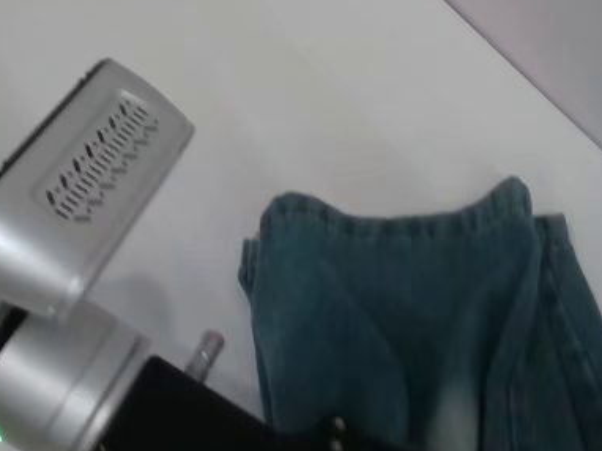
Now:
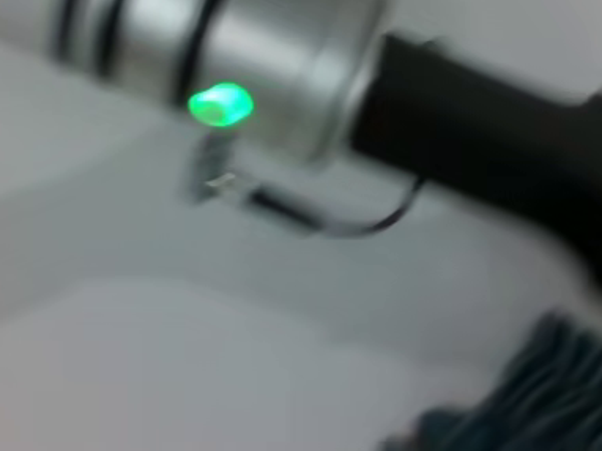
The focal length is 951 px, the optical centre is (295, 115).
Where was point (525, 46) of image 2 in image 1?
[228, 85]
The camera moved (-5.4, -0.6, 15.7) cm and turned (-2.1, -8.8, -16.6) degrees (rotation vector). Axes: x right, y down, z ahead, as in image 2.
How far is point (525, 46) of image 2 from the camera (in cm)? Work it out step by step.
Match in image 1: (228, 85)
Lens distortion: small
Without the rotation = (228, 85) rotated by (2.1, 8.8, 16.6) degrees = (389, 54)
Shift in x = 389 − 525 = -136 px
Pixels from centre = 389 − 295 = 94 px
Depth = (focal length × move right − pixels from centre × move ahead) / shift = (951 × (-5.4) − 94 × 15.7) / (-136) = (-5135.4 − 1475.8) / (-136) = -6611.2 / (-136) = 48.6 cm
